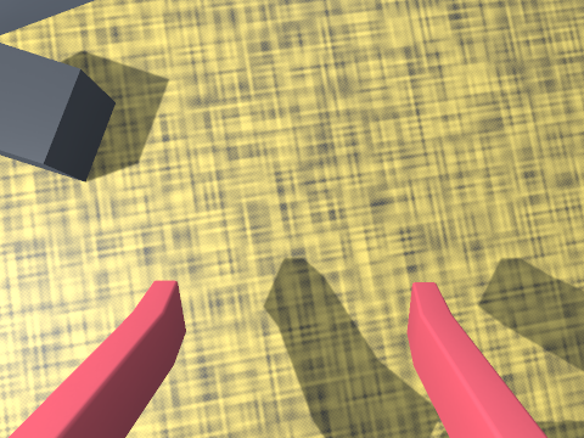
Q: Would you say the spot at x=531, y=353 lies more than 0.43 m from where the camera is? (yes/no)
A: no
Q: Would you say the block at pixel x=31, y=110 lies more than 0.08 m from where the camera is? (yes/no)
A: yes
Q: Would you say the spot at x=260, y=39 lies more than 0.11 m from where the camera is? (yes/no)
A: yes
